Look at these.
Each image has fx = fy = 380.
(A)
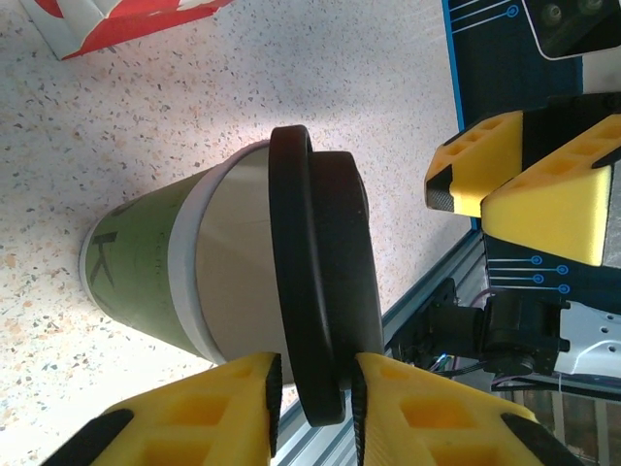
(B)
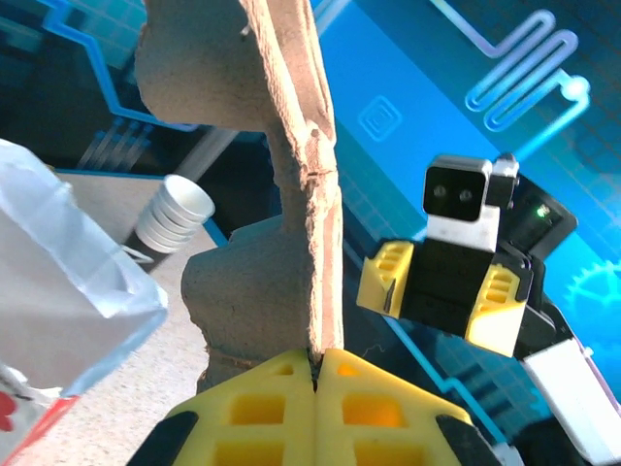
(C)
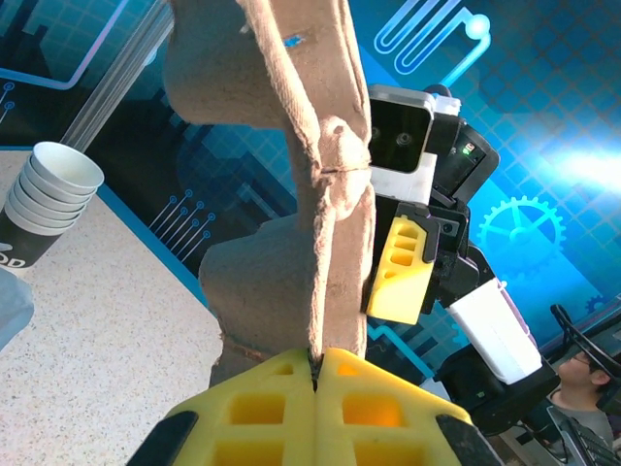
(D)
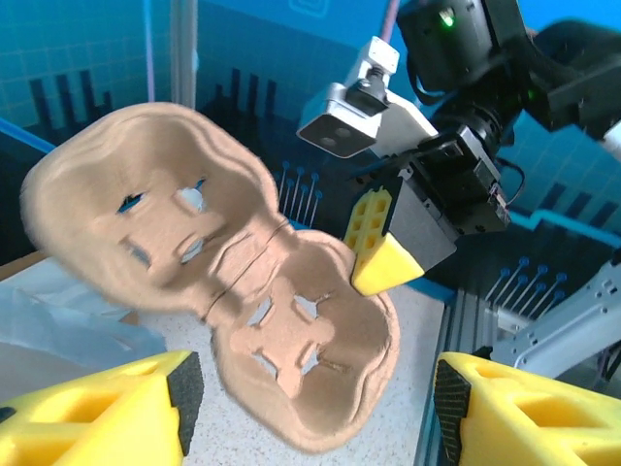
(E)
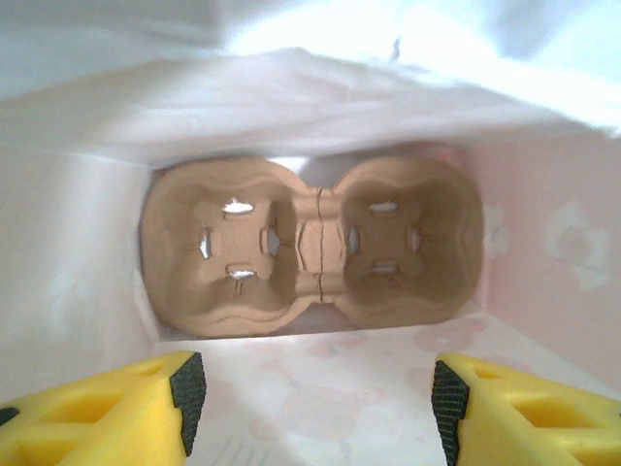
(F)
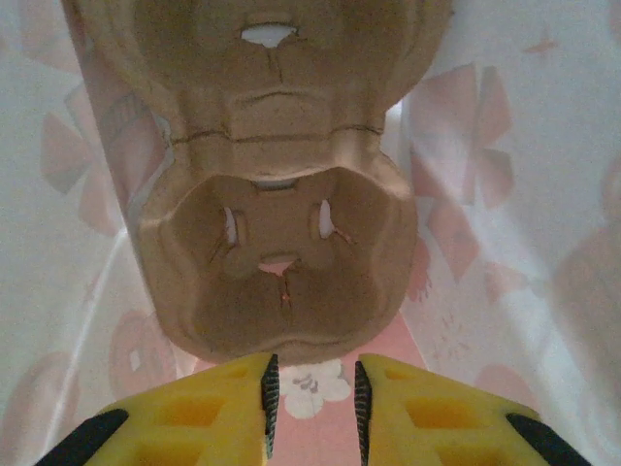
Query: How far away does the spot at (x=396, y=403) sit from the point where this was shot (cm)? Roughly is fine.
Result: 7 centimeters
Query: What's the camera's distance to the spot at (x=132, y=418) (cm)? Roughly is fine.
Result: 6 centimeters
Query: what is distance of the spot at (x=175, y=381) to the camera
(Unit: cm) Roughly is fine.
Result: 7 centimeters
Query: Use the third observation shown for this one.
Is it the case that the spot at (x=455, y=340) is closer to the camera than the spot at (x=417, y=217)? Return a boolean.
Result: false
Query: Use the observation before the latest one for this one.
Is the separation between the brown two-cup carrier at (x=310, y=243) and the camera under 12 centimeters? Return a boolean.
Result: false
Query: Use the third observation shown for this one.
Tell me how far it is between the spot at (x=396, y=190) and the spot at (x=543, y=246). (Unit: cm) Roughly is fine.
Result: 63 centimeters
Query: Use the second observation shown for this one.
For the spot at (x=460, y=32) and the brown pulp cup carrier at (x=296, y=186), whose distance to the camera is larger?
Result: the spot at (x=460, y=32)
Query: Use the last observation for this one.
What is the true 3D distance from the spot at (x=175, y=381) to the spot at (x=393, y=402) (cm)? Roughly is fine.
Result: 4 centimeters
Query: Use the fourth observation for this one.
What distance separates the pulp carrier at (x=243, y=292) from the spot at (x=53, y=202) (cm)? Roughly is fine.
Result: 10 centimeters
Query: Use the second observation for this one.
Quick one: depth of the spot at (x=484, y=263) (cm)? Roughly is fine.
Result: 27 centimeters
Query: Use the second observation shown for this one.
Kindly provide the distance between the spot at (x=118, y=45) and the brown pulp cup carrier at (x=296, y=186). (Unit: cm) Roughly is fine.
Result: 66 centimeters
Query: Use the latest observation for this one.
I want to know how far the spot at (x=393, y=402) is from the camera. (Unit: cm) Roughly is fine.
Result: 7 centimeters
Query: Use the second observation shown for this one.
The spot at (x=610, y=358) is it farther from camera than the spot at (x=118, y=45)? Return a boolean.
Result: true
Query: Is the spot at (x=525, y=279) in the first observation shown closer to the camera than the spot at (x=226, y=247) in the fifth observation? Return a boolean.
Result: false
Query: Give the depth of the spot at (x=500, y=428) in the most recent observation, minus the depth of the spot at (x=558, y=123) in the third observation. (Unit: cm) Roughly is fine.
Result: -62 centimeters
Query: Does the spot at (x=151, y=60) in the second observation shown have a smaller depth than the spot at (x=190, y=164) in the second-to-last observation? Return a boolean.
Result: true
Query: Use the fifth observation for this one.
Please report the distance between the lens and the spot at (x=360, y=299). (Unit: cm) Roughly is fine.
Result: 24 centimeters
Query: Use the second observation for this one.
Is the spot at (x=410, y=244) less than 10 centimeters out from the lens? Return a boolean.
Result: false
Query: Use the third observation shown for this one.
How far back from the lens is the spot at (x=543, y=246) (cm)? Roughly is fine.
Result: 72 centimeters
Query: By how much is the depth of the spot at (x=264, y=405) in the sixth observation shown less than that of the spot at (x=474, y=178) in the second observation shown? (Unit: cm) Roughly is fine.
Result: 19 centimeters
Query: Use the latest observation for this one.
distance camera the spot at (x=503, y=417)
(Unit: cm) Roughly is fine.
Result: 6 centimeters
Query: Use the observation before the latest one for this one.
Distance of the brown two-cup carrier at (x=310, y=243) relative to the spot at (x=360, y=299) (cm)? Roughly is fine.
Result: 5 centimeters
